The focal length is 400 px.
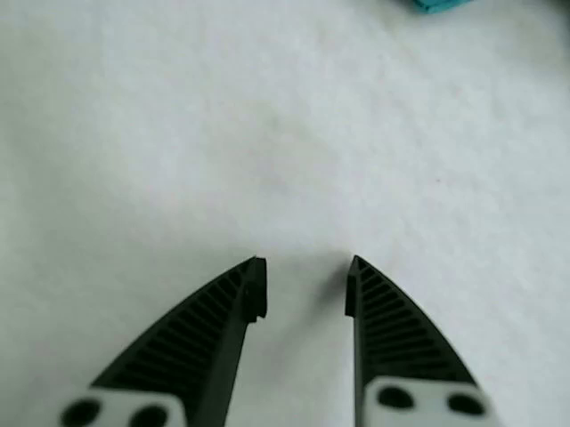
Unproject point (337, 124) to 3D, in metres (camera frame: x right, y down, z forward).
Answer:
(0.018, -0.031, 0.138)

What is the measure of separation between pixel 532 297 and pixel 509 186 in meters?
0.039

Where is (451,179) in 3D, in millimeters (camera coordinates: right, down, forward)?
(57, -12, 138)

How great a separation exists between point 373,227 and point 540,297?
0.203 ft

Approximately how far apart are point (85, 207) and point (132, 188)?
18 mm

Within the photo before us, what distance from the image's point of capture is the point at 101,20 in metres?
0.139

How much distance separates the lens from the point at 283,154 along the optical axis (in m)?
0.139

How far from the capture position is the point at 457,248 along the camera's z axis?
139mm

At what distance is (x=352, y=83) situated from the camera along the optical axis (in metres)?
0.137

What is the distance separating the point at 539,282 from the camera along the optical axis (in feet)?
0.455

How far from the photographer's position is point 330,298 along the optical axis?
141 mm

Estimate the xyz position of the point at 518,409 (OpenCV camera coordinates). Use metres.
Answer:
(0.082, 0.068, 0.140)

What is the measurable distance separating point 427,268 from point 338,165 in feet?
0.154

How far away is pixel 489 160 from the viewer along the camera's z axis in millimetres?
137

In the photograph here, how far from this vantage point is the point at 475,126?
136 millimetres

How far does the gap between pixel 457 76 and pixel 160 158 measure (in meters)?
0.105

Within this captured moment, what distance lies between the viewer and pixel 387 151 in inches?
5.43

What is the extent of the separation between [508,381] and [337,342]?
61 millimetres
